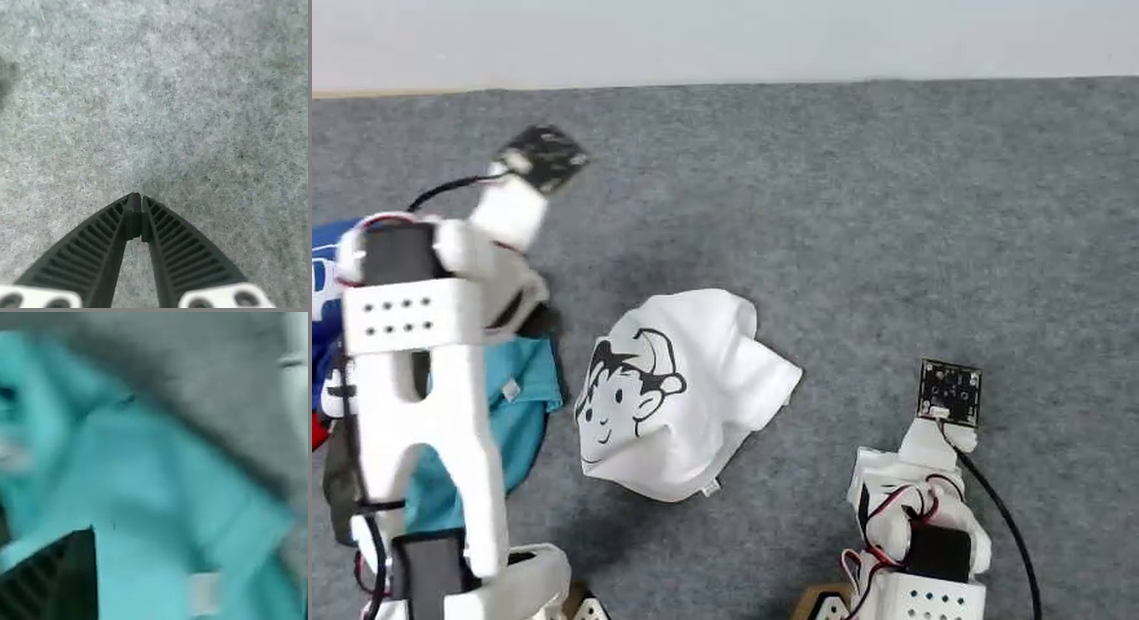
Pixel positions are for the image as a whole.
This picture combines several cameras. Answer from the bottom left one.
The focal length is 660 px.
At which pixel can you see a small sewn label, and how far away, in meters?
[204,592], 0.233 meters

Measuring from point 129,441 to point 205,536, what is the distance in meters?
0.043

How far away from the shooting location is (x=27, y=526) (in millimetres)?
226

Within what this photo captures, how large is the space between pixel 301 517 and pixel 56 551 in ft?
0.495

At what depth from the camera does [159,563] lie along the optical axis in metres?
0.228

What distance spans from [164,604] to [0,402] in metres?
0.091

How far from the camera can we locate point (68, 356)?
233mm

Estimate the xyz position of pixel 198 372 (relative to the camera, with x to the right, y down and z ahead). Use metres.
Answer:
(0.017, -0.036, 0.254)

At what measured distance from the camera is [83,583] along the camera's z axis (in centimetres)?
12.2

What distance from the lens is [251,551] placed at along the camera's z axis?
23.7 cm

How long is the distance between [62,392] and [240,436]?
2.86 inches

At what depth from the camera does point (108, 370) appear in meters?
0.262

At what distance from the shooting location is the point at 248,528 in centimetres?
23.7

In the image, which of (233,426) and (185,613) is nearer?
(185,613)

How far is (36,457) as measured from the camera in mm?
229

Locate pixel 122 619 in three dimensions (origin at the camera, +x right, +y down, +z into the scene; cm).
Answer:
(-1.1, 5.2, 22.7)
